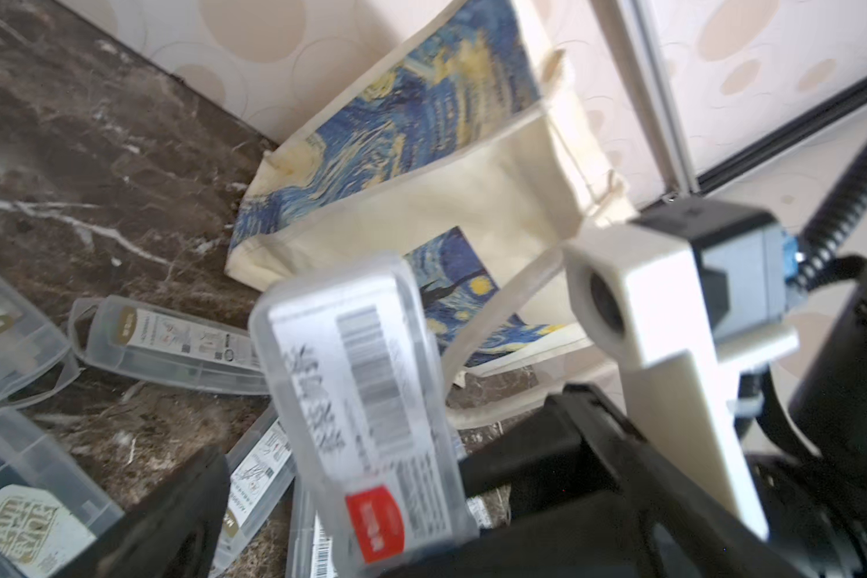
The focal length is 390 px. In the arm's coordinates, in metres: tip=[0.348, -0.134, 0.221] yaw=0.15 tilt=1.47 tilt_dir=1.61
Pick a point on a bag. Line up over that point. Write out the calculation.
Bag: at (452, 166)
Going straight down, the gripper lands at: (389, 480)
Error right in the image ≈ 0.016 m
Error up in the image ≈ 0.175 m
Image right, in the arm's axes = (cos(yaw), sin(yaw)) = (cos(0.15), sin(0.15)) = (0.989, 0.149)
Image up, in the arm's axes = (-sin(yaw), cos(yaw)) = (-0.149, 0.989)
Move = error right · image right + error up · image up = 0.016 · (0.989, 0.149) + 0.175 · (-0.149, 0.989) = (-0.010, 0.175) m
Target = tip + move = (0.348, -0.134) + (-0.010, 0.175) = (0.338, 0.041) m
Distance to move = √((-0.010)² + 0.175²) = 0.175 m
Lined up to begin with (within 0.02 m)? 0.175 ≥ 0.02, so no
